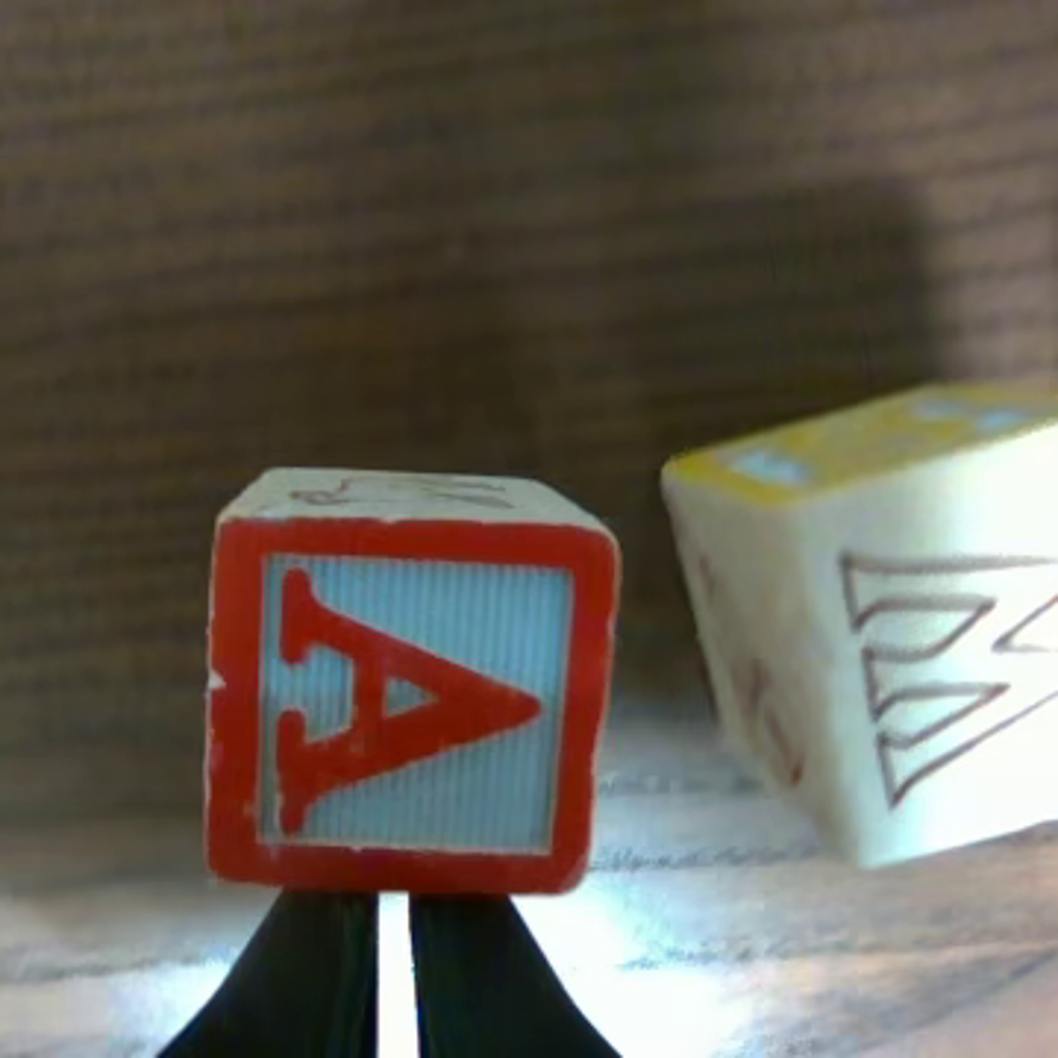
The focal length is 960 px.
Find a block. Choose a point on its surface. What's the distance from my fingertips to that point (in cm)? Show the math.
Where the fingertips would meet: at (386, 867), depth ≈ 9.5 cm
Block: at (409, 586), depth ≈ 6.7 cm
Ahead = object depth − fingertip depth = 6.7 − 9.5 = -2.8 cm
Right of the fingertips ≈ 0.2 cm
Down from the fingertips ≈ -3.0 cm
Distance = √(ahead² + right² + down²) = √((-2.8)² + 0.2² + (-3.0)²) = 4.1 cm
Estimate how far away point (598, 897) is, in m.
0.106
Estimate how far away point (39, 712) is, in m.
0.102
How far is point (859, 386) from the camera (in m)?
0.097
